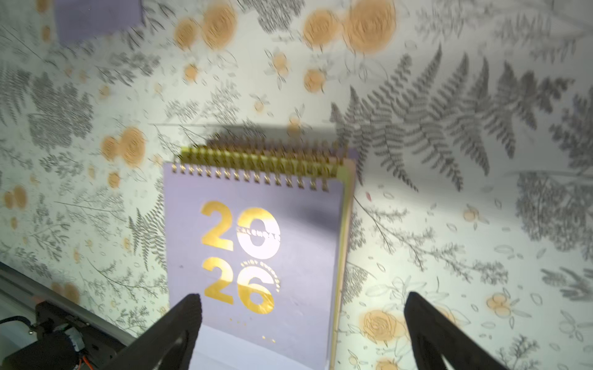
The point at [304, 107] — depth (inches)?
approximately 7.5 inches
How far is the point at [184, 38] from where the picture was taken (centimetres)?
approximately 22.3 centimetres
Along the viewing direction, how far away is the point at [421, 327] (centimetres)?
approximately 8.7 centimetres
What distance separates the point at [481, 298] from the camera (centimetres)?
approximately 16.0 centimetres
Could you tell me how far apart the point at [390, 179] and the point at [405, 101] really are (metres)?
approximately 0.059 metres
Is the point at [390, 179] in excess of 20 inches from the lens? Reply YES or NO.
NO
